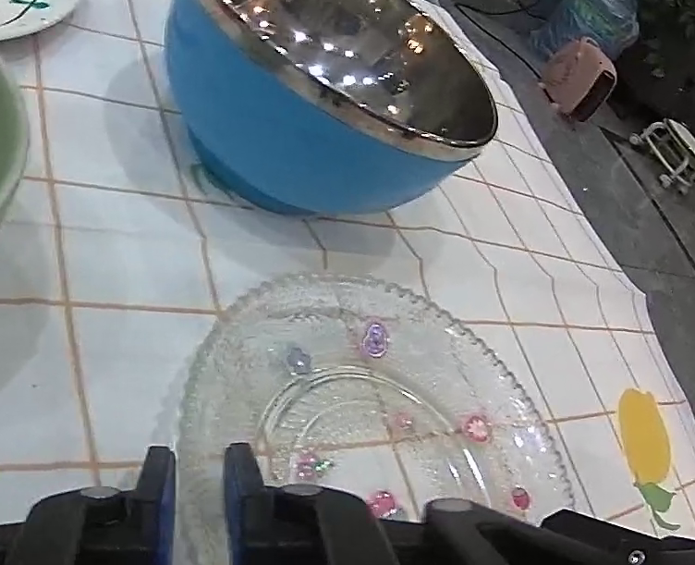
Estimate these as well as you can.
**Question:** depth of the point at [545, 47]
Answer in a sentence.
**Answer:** The point at [545, 47] sits 229.0 centimetres from the camera.

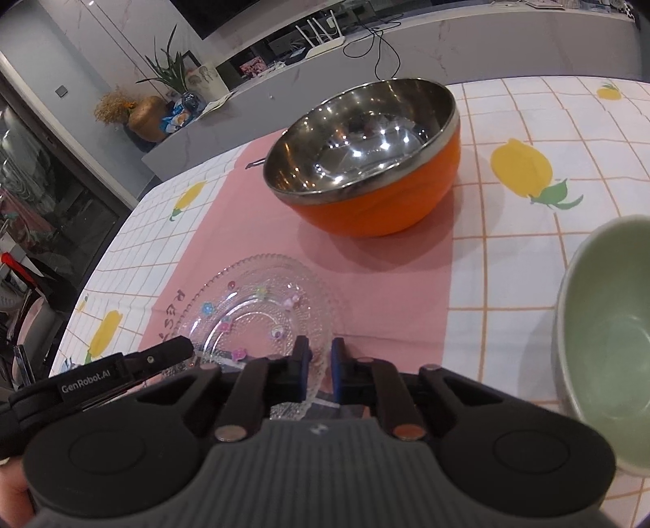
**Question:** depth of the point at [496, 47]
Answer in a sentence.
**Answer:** The point at [496, 47] sits 80.5 centimetres from the camera.

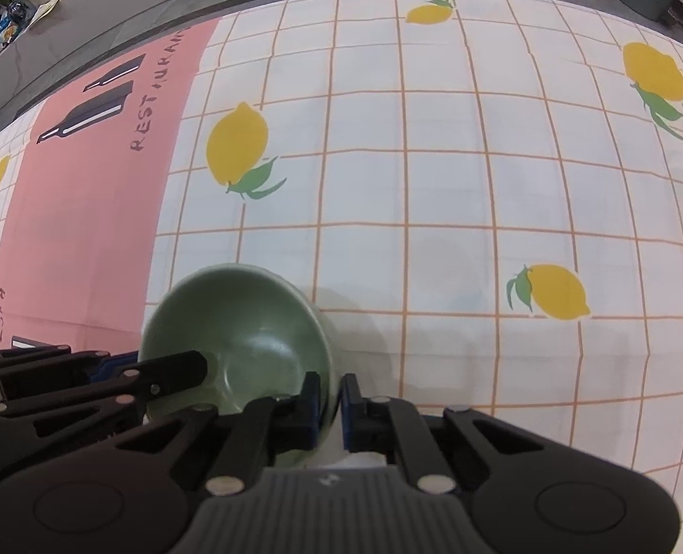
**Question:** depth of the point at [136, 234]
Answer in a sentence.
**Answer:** The point at [136, 234] sits 23.4 centimetres from the camera.

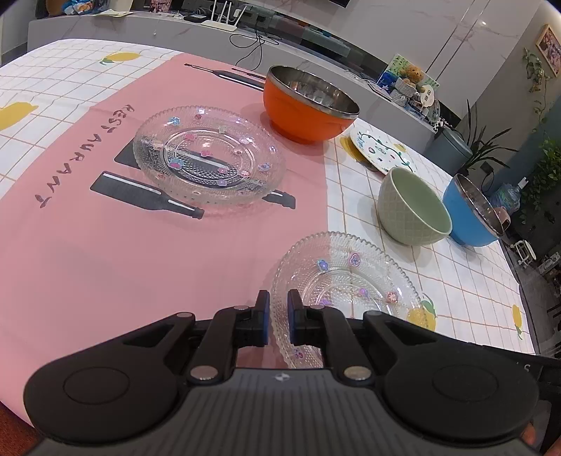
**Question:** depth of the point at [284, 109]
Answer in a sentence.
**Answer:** The point at [284, 109] sits 27.6 centimetres from the camera.

